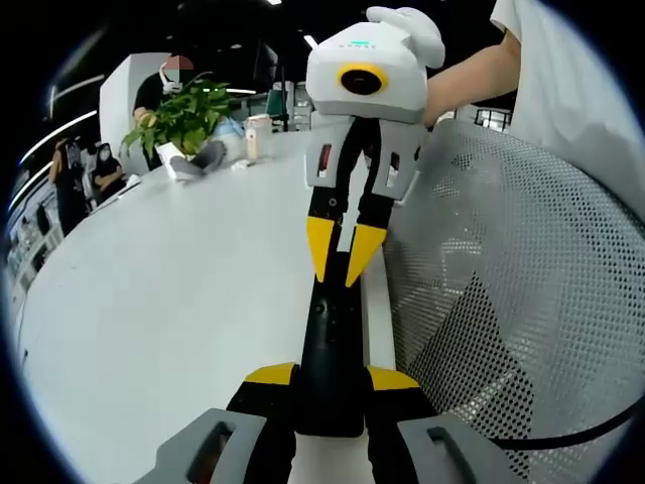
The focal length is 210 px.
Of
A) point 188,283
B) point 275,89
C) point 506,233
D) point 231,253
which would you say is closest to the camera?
point 506,233

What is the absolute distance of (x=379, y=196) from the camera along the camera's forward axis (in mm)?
139

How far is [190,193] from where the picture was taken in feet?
1.259

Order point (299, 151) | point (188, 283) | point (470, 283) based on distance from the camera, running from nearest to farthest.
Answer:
point (470, 283) → point (188, 283) → point (299, 151)

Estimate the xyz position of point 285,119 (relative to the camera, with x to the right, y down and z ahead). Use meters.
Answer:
(-0.413, -1.179, 1.460)

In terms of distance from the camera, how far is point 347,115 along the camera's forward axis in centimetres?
13.1

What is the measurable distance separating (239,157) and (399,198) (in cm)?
64.5

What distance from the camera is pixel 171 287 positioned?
6.83 inches

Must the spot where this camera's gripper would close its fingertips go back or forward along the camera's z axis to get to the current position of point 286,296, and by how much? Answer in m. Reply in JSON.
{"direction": "forward", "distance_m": 0.050}

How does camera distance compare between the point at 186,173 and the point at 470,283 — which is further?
the point at 186,173

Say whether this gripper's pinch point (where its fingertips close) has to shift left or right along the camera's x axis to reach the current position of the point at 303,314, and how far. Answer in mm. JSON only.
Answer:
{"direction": "left", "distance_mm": 22}

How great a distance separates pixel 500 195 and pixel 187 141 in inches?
27.20

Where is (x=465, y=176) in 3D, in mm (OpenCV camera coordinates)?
(116, -75, 154)

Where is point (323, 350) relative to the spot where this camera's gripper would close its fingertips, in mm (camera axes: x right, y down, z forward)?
(-5, 6, 1)

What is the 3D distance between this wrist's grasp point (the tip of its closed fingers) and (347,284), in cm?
4.8

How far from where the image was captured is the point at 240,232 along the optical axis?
0.252m

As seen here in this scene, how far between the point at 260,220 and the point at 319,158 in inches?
6.34

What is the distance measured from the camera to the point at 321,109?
4.91 inches

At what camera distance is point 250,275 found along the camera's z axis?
0.192m

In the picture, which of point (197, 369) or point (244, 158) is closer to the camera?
point (197, 369)

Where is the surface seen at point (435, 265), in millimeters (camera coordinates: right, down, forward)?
(88, 4, 173)

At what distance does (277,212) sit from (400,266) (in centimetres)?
18.6

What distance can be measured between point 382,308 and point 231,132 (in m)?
0.679

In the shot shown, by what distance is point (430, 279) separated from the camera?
174mm

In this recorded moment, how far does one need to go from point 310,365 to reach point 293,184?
342mm

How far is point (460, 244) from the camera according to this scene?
15.3 cm

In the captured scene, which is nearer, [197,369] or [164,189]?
[197,369]
